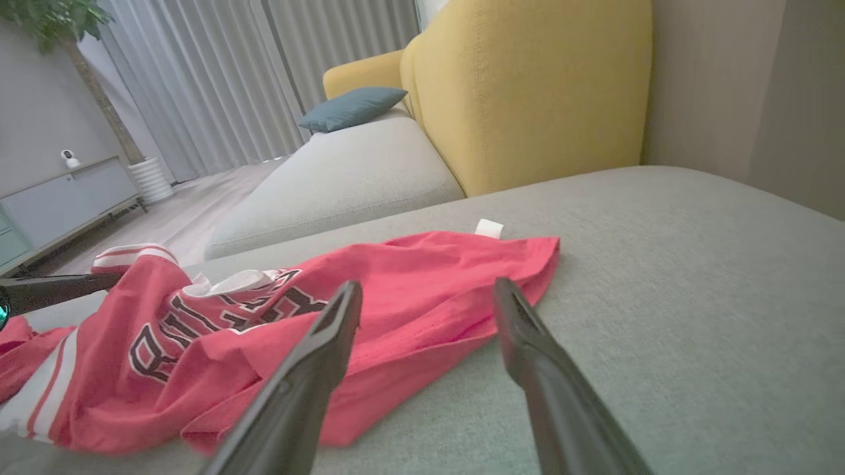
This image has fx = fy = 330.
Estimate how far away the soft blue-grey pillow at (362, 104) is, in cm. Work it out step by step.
True size ≈ 53.8 cm
Opposite edges: (306, 128), (399, 89)
Size in pixels = √((399 − 306)² + (128 − 89)²) = 101 px
Depth = focal length × true size / size in pixels = 330 × 53.8 / 101 = 175.8 cm
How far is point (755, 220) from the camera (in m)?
0.280
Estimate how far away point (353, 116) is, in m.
1.591
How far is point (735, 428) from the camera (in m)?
0.150
